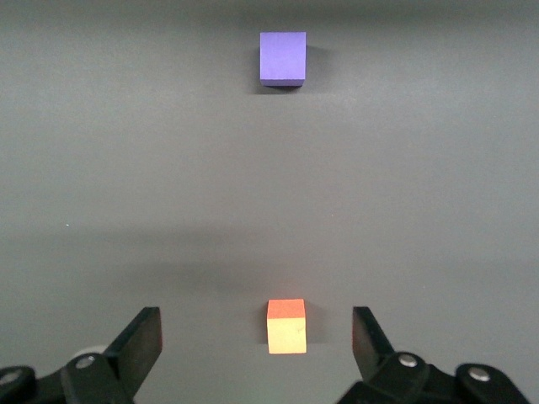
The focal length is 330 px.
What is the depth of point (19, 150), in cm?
52.8
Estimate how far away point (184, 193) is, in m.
0.531
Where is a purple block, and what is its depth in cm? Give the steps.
Pixel: (283, 50)
Edges: (260, 59), (305, 59)
Span in pixels = 305 - 260 = 45 px
True span: about 5.9 cm
Depth = focal length * true span / span in pixels = 330 * 5.9 / 45 = 43.3 cm
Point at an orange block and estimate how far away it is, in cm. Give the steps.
Pixel: (287, 338)
Edges: (285, 300), (287, 353)
Span in pixels = sqrt((287 - 285)^2 + (353 - 300)^2) = 53 px
True span: about 8.2 cm
Depth = focal length * true span / span in pixels = 330 * 8.2 / 53 = 51.1 cm
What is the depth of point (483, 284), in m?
0.541
